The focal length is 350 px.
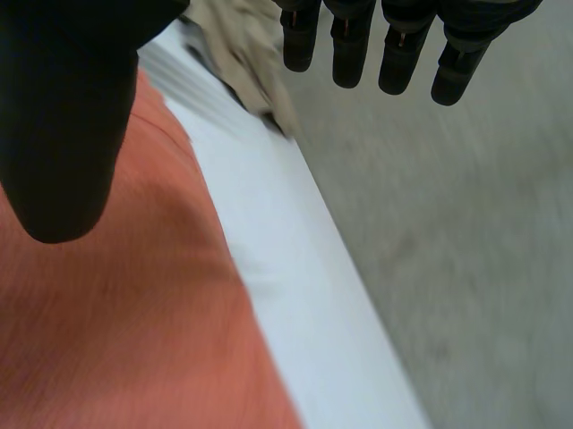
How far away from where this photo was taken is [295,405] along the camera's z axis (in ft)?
0.937

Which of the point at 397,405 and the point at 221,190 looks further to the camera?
the point at 397,405

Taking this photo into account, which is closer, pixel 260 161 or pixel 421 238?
pixel 260 161

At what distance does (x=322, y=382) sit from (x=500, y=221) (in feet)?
1.378

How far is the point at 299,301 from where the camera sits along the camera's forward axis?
392 millimetres

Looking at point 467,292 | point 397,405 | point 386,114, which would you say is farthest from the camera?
point 386,114

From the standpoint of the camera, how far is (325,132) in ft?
2.556

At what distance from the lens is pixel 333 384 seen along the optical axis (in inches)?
14.16

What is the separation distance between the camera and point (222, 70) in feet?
1.750

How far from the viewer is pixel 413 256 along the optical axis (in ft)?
2.070

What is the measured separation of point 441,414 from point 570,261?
0.306m

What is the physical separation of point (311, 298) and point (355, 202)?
33.1cm

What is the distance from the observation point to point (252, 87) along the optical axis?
22.10 inches

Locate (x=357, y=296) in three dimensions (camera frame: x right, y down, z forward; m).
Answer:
(0.125, 0.143, 0.593)

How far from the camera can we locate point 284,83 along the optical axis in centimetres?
87.2

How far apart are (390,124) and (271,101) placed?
0.841ft

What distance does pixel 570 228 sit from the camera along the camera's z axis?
52.5 cm

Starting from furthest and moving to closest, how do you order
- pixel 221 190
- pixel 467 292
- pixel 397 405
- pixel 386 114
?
pixel 386 114 → pixel 467 292 → pixel 397 405 → pixel 221 190

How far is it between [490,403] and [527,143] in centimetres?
41.7

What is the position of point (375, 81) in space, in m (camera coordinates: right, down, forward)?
(0.195, -0.275, 0.745)

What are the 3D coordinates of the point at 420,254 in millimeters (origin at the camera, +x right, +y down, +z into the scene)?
(243, 76, 625)

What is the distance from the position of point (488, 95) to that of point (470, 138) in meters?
0.084

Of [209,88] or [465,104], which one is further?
[465,104]
